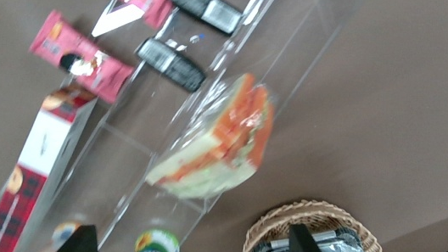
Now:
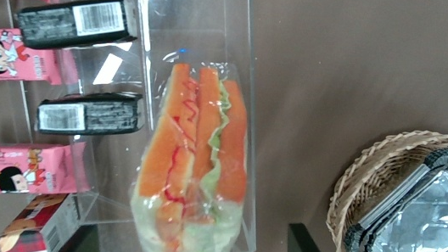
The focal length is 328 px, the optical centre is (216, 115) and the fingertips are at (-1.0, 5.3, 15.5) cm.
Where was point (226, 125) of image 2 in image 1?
[261, 128]
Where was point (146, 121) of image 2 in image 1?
[204, 91]
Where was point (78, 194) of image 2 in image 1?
[101, 101]
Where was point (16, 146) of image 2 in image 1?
[90, 43]
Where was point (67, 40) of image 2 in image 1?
[195, 14]
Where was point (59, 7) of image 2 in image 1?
out of view
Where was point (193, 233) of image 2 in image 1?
[206, 172]
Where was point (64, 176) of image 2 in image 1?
[108, 83]
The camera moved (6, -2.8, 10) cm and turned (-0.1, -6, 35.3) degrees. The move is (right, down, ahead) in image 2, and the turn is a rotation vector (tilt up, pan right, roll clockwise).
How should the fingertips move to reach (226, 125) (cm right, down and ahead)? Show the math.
Same point in image 1: (261, 128)
Lens distortion: small
Without the rotation = (261, 128) rotated by (0.1, 6, -35.3) degrees = (294, 88)
Parallax in x = 294 − 226 = 68 px
Pixels from centre = 294 − 216 = 78 px
Depth = (focal length × move right − pixels from centre × move ahead) ÷ parallax = (328 × 6 − 78 × 10) ÷ 68 = (1968 − 780) ÷ 68 = 1188 ÷ 68 = 17.5 cm
Right of the camera = (x − centre x) × depth ÷ focal length = (226 − 216) × 17.5 ÷ 328 = 0.5 cm
Down from the camera = (y − centre y) × depth ÷ focal length = (125 − 115) × 17.5 ÷ 328 = 0.5 cm
From the fingertips = (right, down, depth) − fingertips = (0.5, 0.5, 17.5) − (-1.0, 5.3, 15.5) = (1.5, -4.8, 2.0) cm
If I closed now, would that point be between the fingertips? no
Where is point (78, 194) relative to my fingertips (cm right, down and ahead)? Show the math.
Same point in image 1: (101, 101)
Lens distortion: small
Without the rotation = (101, 101) rotated by (0.1, 6, -35.3) degrees = (149, 158)
Parallax in x = 149 − 78 = 71 px
Pixels from centre = 149 − 216 = -67 px
Depth = (focal length × move right − pixels from centre × move ahead) ÷ parallax = (328 × 6 − (-67) × 10) ÷ 71 = (1968 − (-670)) ÷ 71 = 2638 ÷ 71 = 37.2 cm
Right of the camera ≈ -15.8 cm
Down from the camera ≈ 9.1 cm
From the fingertips = (right, down, depth) − fingertips = (-15.8, 9.1, 37.2) − (-1.0, 5.3, 15.5) = (-14.8, 3.8, 21.7) cm
If I closed now, would that point be between the fingertips? no
